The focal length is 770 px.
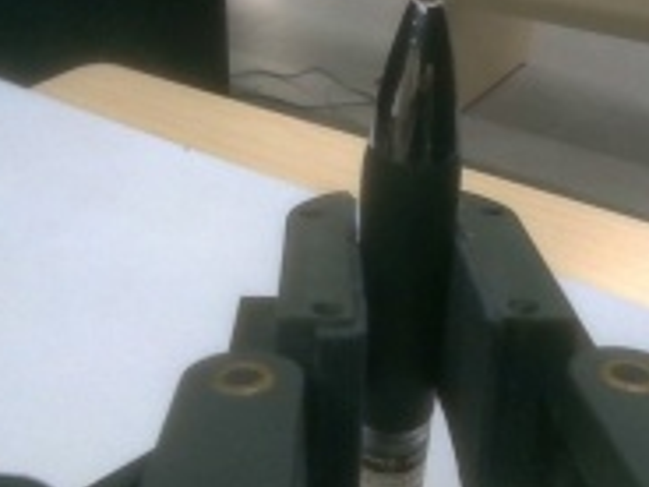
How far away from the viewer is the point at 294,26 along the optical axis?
242.6cm

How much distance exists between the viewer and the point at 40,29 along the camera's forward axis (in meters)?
1.056

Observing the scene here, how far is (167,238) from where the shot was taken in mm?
376

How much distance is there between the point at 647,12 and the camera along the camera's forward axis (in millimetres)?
1454

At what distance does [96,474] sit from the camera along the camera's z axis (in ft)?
0.867

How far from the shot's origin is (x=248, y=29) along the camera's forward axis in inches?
94.20

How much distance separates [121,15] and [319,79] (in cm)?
97.0

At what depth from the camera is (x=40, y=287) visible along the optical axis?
1.137 ft

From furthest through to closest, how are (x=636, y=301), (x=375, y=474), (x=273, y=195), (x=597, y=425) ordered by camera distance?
(x=273, y=195)
(x=636, y=301)
(x=375, y=474)
(x=597, y=425)

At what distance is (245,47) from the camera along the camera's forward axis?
7.500 feet

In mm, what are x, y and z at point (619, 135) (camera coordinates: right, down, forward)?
(723, -266, 1866)

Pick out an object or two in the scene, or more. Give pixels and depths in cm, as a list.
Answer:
- glossy black pen [410, 220]: 9.1 cm

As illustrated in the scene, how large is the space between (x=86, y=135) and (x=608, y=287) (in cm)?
30.9

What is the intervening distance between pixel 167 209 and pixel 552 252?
0.659 feet

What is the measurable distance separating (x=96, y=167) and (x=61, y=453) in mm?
201

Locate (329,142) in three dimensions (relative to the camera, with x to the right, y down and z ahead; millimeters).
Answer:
(3, -66, 497)

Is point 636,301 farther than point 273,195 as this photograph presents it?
No

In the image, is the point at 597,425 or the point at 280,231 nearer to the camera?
the point at 597,425
